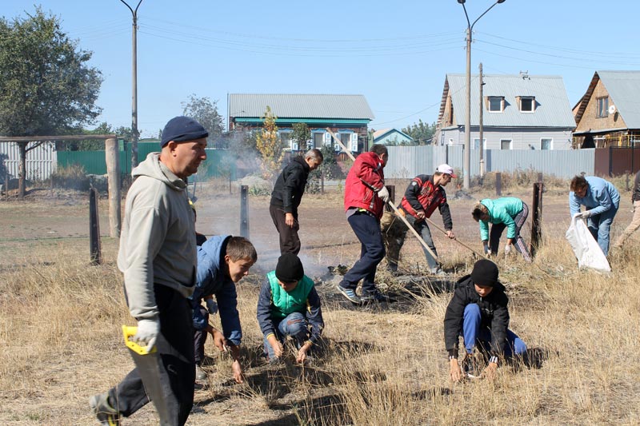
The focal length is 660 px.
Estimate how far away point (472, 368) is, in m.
4.48
